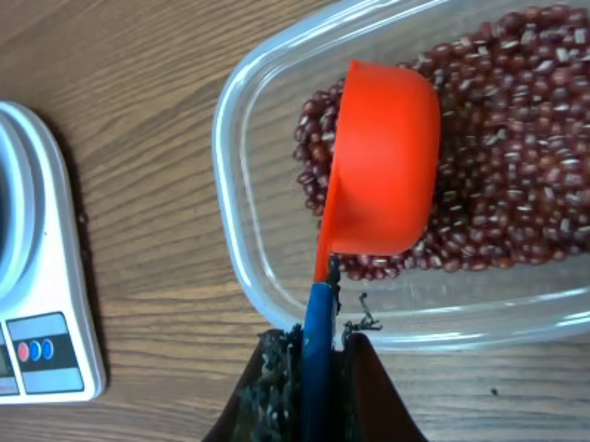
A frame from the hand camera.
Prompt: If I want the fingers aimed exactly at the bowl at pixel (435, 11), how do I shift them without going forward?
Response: 3.4 cm to the right / 5.6 cm up

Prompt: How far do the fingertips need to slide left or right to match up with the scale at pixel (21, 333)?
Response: 22.0 cm to the left

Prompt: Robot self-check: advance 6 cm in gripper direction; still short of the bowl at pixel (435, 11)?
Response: yep

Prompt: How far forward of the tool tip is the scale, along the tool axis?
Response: 18.7 cm

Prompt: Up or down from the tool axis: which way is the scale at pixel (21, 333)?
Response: down

